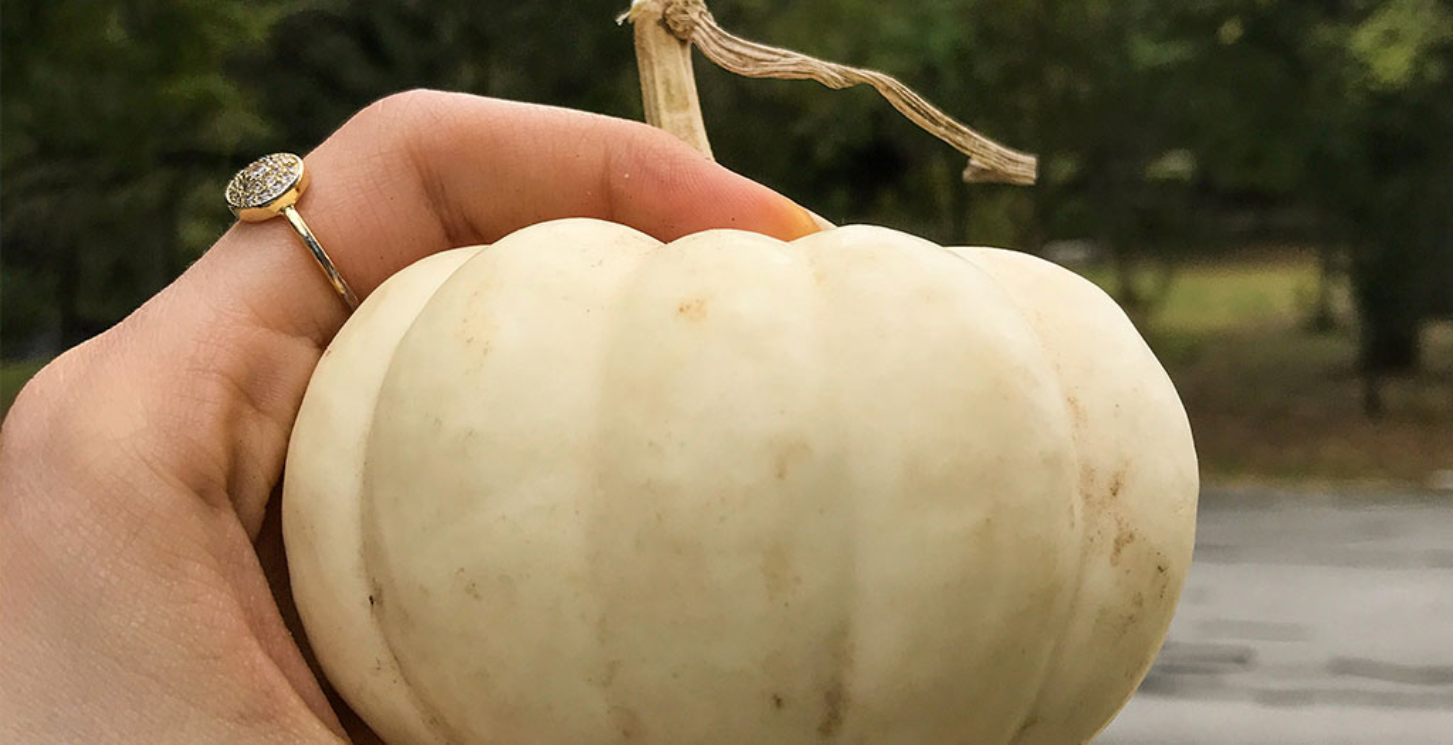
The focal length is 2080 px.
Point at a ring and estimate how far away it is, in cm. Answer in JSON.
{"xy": [280, 199], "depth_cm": 23.3}
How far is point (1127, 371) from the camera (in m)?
0.218
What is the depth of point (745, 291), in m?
0.203
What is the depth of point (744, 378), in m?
0.197
